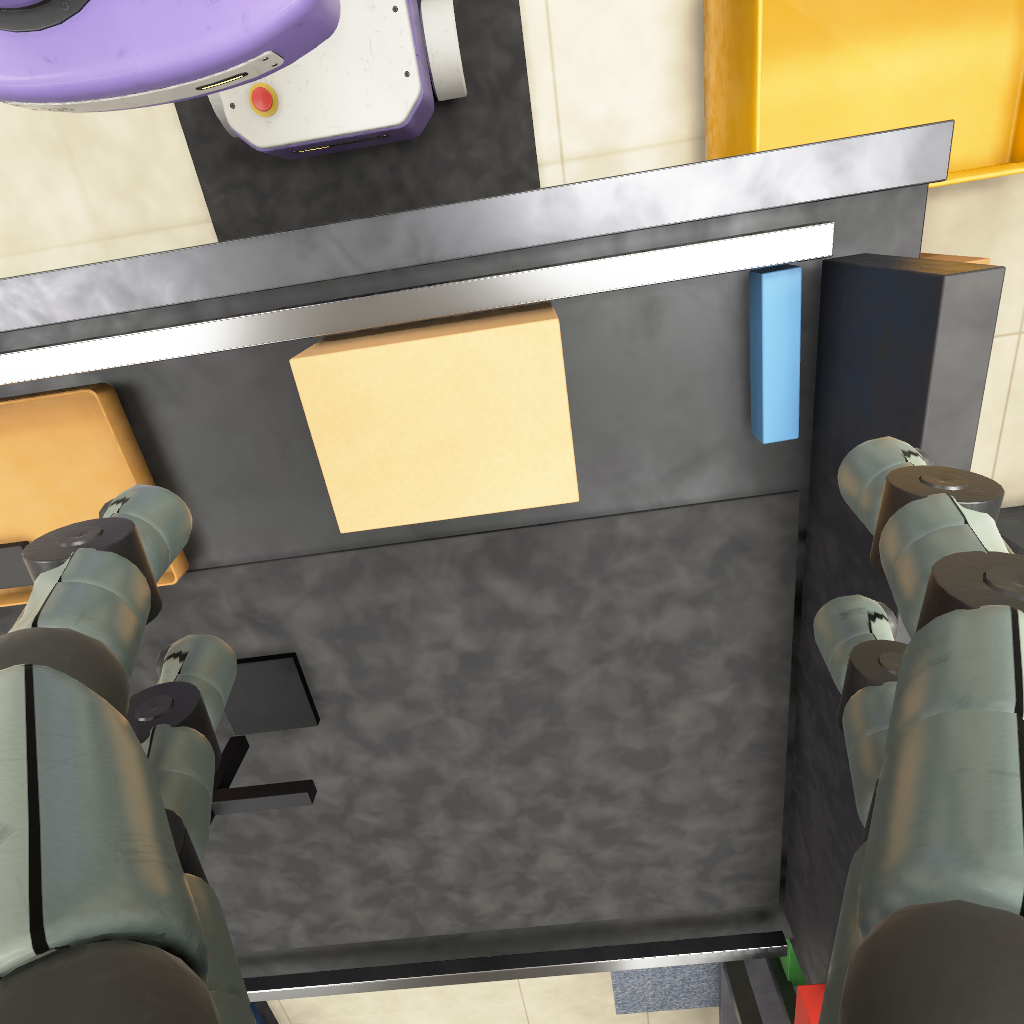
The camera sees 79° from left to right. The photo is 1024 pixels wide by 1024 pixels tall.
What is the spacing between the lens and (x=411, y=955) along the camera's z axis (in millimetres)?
1024

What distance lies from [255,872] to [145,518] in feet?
3.357

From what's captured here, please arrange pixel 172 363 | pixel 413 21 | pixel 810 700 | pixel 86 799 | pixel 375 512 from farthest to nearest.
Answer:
1. pixel 413 21
2. pixel 810 700
3. pixel 172 363
4. pixel 375 512
5. pixel 86 799

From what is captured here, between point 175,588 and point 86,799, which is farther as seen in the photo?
point 175,588

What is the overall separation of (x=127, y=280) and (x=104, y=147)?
40.14 inches

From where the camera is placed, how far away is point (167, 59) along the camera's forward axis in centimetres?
40.6

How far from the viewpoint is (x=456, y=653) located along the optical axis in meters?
0.755

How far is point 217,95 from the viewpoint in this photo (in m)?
1.110

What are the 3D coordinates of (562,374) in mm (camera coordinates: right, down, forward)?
(41, -112, 507)

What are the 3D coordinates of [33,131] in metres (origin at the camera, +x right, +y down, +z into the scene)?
(-0.969, -0.771, 1.260)

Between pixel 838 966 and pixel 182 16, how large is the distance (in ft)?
1.802

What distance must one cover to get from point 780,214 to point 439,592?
0.509 metres

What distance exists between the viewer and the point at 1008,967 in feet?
0.120

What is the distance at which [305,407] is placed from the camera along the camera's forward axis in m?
0.519

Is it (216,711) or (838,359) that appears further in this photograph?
(838,359)

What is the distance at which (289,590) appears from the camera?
0.717 metres

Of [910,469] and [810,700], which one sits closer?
[910,469]

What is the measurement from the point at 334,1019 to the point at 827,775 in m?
2.873

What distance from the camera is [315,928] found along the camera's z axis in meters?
0.984

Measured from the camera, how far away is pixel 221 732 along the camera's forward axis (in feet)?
2.656

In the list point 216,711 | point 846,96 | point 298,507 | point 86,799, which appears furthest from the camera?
point 846,96

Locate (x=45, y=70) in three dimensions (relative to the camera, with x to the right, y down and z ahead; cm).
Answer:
(-30.6, -29.0, 40.8)

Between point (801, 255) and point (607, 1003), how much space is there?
3045mm
